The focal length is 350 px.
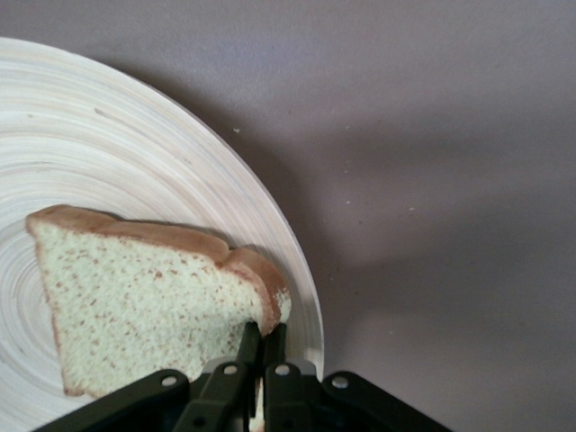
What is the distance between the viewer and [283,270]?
16.3 centimetres

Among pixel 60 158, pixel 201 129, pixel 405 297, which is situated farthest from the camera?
pixel 405 297

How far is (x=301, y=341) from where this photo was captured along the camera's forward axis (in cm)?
17.0

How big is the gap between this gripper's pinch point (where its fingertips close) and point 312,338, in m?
0.022

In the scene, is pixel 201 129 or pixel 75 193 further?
pixel 75 193

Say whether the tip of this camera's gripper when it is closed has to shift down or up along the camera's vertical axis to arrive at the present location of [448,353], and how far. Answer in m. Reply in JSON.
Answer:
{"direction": "down", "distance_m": 0.023}

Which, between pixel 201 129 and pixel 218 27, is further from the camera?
pixel 218 27

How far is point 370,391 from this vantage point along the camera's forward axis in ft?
0.343

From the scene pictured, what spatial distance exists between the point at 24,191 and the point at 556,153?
0.898 ft

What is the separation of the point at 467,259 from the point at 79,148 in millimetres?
210

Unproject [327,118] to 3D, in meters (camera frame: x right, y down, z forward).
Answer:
(0.019, -0.051, 0.179)

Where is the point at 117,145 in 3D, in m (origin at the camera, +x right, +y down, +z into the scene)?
(-0.080, -0.033, 0.160)

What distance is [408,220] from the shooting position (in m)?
0.191

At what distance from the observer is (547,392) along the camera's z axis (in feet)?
0.705

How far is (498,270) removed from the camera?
0.640ft

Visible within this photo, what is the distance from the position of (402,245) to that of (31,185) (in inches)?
7.84

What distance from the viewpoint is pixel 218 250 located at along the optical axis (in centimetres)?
15.6

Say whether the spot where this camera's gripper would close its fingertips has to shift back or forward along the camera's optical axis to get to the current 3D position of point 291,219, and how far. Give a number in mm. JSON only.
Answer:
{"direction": "forward", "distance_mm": 31}

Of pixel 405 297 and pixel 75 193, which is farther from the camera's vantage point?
pixel 405 297

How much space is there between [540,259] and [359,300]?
4.03 inches

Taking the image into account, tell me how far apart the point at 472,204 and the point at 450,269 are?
3.9 centimetres

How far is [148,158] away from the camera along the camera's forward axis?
0.160 m

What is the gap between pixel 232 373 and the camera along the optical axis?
0.115 metres

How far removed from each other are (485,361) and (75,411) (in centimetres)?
21.7

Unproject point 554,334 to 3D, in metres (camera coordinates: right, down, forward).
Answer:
(0.156, 0.069, 0.203)

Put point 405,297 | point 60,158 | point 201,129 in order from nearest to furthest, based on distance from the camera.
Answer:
point 201,129 < point 60,158 < point 405,297

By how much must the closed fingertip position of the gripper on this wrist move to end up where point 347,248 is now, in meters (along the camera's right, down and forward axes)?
(0.043, -0.042, 0.034)
